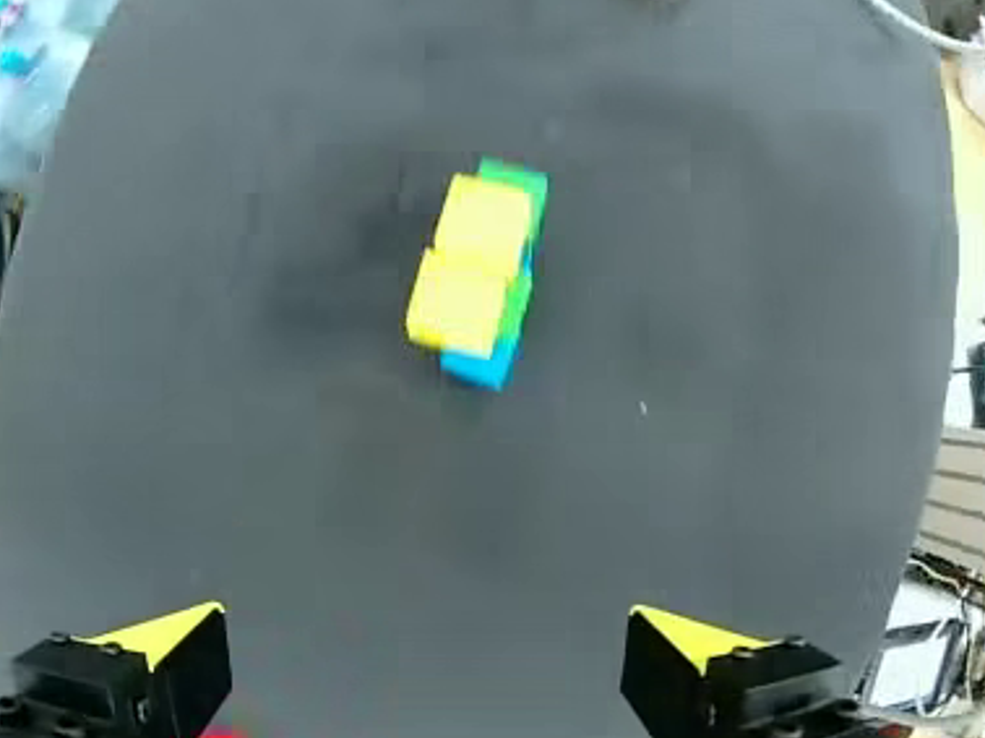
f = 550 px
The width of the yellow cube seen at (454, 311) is 0.032 m.
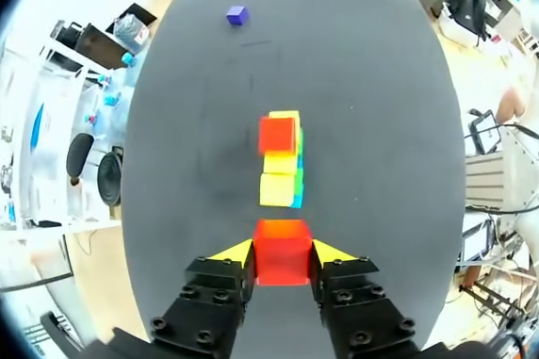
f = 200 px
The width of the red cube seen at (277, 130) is 0.031 m.
